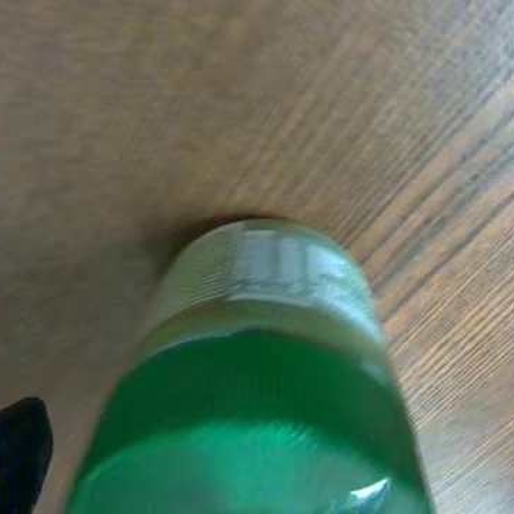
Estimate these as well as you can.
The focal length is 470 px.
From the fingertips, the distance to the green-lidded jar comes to 3 centimetres.
